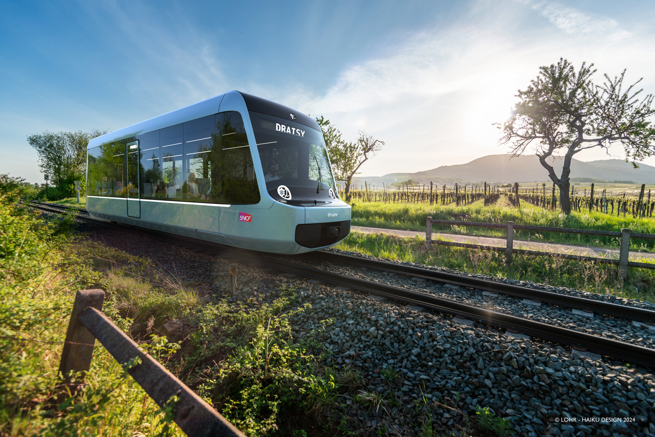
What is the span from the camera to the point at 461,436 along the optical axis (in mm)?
2291

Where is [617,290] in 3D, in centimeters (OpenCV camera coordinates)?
(603, 149, 582)

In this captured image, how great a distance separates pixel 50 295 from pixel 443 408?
4.63 metres

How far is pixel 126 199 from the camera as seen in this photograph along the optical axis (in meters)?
9.31

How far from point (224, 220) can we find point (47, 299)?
330cm

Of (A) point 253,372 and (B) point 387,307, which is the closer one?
(A) point 253,372

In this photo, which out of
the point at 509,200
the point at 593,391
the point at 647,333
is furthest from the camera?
the point at 509,200

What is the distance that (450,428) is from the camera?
2.39 metres

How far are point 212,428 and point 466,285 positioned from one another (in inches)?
203

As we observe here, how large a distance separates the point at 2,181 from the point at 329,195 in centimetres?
752

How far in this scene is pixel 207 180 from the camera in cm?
647

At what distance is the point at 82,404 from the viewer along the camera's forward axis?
4.82 feet

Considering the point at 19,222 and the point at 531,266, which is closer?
the point at 19,222

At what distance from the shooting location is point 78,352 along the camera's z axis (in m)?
1.91

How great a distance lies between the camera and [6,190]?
632cm

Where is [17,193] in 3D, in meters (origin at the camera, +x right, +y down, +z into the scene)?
(-7.02, -0.57, 6.36)

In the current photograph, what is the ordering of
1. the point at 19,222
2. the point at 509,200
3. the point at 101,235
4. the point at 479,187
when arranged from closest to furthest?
1. the point at 19,222
2. the point at 101,235
3. the point at 509,200
4. the point at 479,187

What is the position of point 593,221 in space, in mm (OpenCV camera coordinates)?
(12523, 144, 13227)

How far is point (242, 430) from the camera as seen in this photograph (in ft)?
8.21

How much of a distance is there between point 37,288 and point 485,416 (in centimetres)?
476

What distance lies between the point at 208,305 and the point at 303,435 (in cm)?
253

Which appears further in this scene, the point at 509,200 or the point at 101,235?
the point at 509,200

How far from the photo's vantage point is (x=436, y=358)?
3.13 metres
